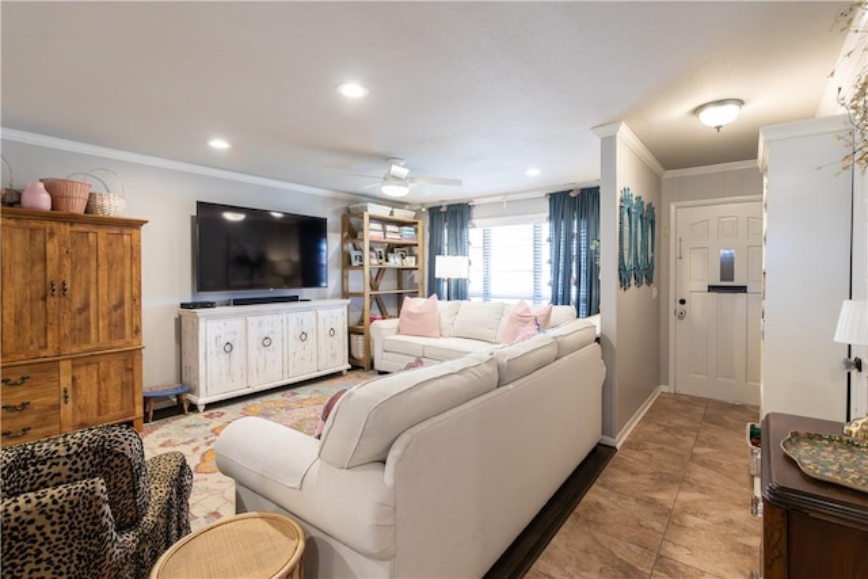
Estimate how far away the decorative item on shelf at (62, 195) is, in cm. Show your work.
Endpoints: (40, 179), (91, 186)
Actual size: about 38.5 cm
Apparent size = sqrt((91 - 40)^2 + (186 - 179)^2) = 51 px
Focal length: about 410 px
Depth = focal length * actual size / apparent size = 410 * 38.5 / 51 = 309.5 cm
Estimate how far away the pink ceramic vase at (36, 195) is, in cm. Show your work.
Endpoints: (20, 199), (51, 199)
Actual size: about 22.2 cm
Apparent size = 51 - 20 = 31 px
Depth = focal length * actual size / apparent size = 410 * 22.2 / 31 = 293.6 cm
